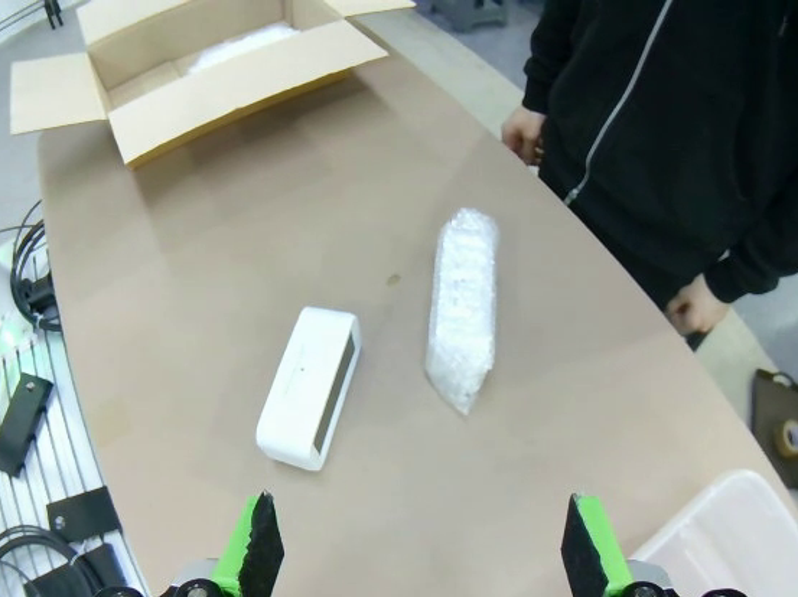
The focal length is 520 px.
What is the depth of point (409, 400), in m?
0.494
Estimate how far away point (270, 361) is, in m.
0.511
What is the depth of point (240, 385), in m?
0.499
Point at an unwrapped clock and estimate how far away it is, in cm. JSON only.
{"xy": [309, 388], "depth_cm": 42.0}
